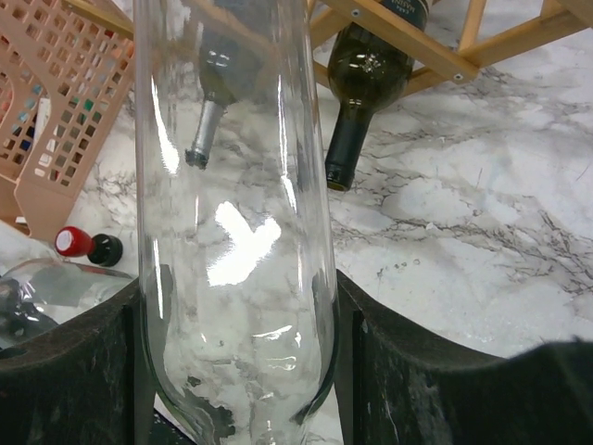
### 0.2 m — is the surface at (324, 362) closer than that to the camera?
Yes

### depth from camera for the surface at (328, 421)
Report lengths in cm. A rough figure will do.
38 cm

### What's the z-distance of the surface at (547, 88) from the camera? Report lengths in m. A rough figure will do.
0.40 m

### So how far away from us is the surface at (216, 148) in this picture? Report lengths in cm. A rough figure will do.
11 cm

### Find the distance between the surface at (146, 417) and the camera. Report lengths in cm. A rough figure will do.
11 cm

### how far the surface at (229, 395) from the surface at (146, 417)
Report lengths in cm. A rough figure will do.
3 cm

